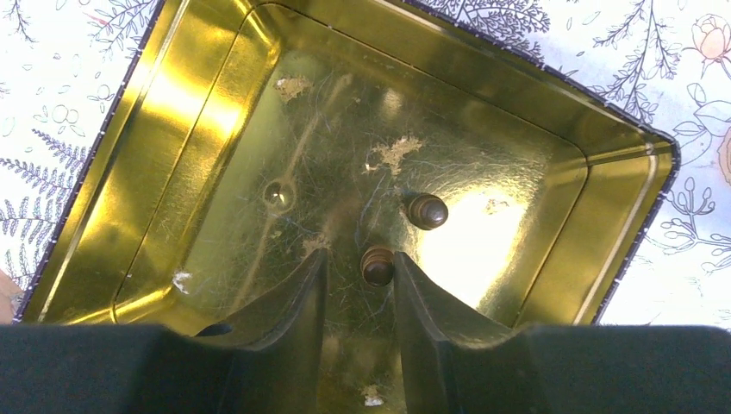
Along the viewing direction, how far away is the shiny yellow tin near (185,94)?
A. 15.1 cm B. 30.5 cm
A.
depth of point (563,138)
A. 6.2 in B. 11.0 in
A.
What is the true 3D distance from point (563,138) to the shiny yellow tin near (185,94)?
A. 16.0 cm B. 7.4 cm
A.
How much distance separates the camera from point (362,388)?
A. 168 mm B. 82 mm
A.
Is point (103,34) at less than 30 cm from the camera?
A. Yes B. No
A.
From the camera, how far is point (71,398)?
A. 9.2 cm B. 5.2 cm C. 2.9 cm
C.
